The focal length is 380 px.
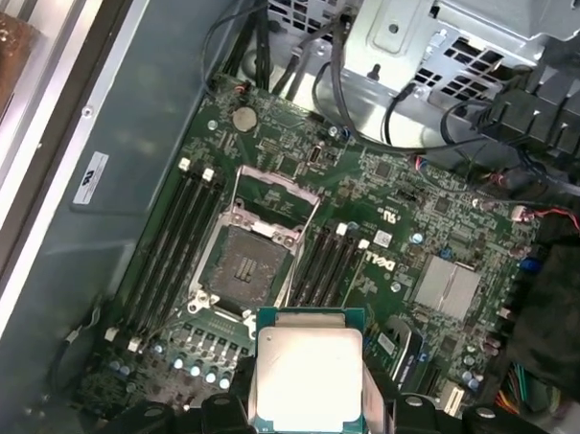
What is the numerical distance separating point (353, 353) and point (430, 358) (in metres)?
0.204

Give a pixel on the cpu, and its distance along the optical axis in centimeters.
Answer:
[308, 377], 15.0 centimeters

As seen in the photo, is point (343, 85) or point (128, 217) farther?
point (343, 85)

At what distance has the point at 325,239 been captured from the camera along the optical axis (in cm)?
31.3

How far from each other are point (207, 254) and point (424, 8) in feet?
0.773

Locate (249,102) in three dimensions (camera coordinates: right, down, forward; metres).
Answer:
(-0.034, -0.096, 0.319)

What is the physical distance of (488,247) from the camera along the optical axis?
12.66 inches

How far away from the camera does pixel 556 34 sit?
0.209 metres

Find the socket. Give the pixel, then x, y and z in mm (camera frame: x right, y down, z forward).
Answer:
[252,258], at (-31, 34, 314)

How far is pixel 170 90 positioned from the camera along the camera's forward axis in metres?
0.252

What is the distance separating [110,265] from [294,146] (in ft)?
0.571

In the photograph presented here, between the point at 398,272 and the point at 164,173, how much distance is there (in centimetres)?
21.0

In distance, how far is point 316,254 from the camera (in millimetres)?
313

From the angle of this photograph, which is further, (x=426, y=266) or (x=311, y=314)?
(x=426, y=266)

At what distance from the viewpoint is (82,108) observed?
0.166 m

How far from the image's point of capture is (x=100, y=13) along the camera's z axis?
0.165m

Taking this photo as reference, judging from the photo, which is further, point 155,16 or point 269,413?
point 155,16

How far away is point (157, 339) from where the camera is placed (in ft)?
1.024

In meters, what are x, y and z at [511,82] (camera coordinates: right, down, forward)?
(0.153, -0.093, 0.262)
